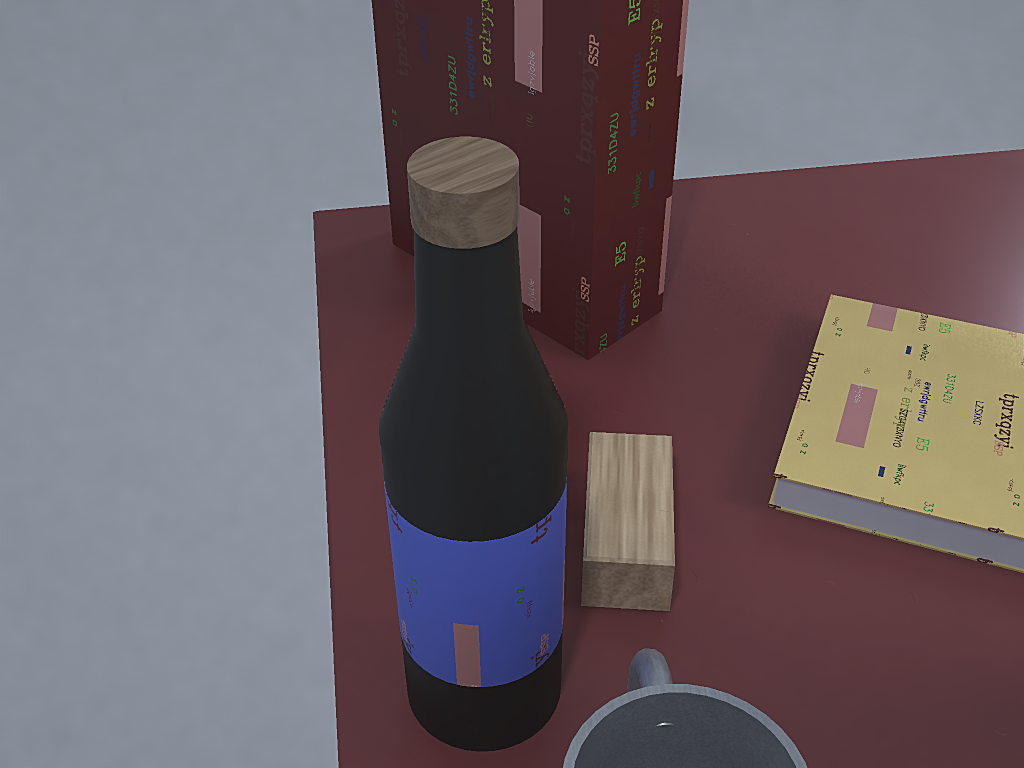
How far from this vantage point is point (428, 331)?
1.143 feet

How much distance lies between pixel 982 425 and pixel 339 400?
12.00 inches

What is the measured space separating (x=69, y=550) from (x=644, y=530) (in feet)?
4.14

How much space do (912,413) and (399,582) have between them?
27.4 centimetres

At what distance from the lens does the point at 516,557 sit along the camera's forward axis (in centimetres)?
38.7

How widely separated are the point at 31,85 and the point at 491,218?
2.55m

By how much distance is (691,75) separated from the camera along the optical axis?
259.0 cm

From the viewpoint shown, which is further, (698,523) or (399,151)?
(399,151)

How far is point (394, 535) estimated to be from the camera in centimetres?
40.0

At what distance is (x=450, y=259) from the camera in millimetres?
329

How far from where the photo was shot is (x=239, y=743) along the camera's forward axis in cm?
135.7

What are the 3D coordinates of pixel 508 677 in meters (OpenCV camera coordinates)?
(-0.001, 0.103, 0.426)

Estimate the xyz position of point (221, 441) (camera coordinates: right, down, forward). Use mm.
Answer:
(-414, 82, 1734)

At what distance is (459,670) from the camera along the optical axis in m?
0.42

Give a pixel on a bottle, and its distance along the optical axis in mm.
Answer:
(475, 464), 360 mm

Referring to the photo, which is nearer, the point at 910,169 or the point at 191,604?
the point at 910,169

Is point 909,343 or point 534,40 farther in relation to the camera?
point 909,343

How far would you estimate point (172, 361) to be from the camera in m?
1.87
